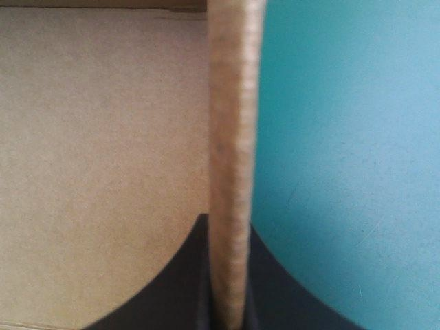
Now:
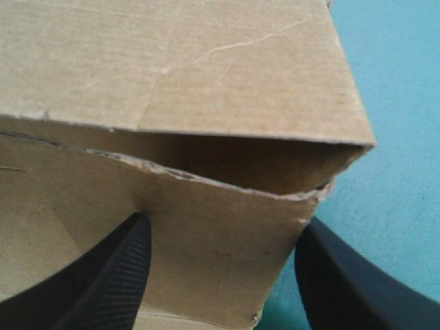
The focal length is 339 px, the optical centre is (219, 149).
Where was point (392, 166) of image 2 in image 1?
[334, 202]
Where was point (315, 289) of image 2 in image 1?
on the gripper
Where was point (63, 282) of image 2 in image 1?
on the gripper
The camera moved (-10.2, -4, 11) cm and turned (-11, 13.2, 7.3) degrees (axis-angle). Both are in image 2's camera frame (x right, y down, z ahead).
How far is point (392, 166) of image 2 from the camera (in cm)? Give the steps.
Same point in image 1: (334, 202)
Lens distortion: small
Without the rotation = (334, 202) rotated by (11, -13.2, -7.3) degrees = (253, 126)
Parallax in x = 253 - 392 = -139 px
Pixels from centre = 253 - 219 = 34 px
Depth = (focal length * move right - pixels from centre * move ahead) / parallax = (339 * (-10.2) - 34 * 11) / (-139) = (-3457.8 - 374) / (-139) = -3831.8 / (-139) = 27.6 cm
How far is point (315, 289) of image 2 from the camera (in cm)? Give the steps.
Same point in image 1: it moves with the camera, so can't triangulate
Depth by eye ≈ 10.1 cm
